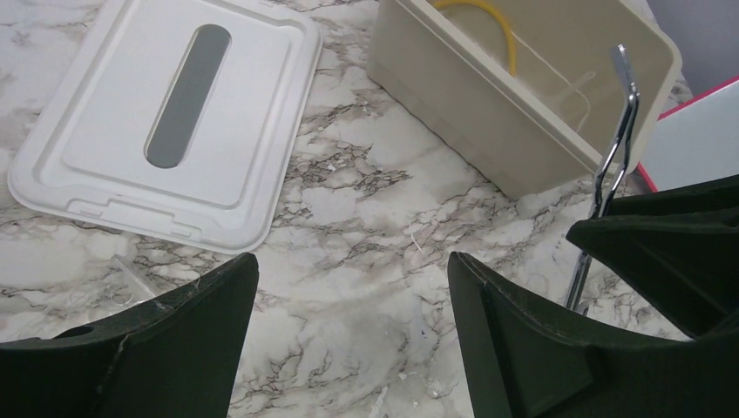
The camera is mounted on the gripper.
Measured from the camera, the desk at 349,219 is 395 millimeters away.
The estimated depth of the spot at 136,62 from the camera is 364 millimeters.
The spot at 165,26 and the desk at 349,219 sit about 273 millimeters from each other.
The distance from the camera to the spot at 419,165 exceeds that to the spot at 193,203 by 94 millimeters.
Straight-line distance, the spot at 136,62 to the spot at 419,165: 308 millimeters.
Comparing how far the spot at 247,294 and the spot at 613,317 are from the camera, the nearer is the spot at 247,294.
The estimated depth of the spot at 128,17 from the camera is 377 millimeters.
From the viewpoint of this photo, the spot at 165,26 is 383 millimeters away.
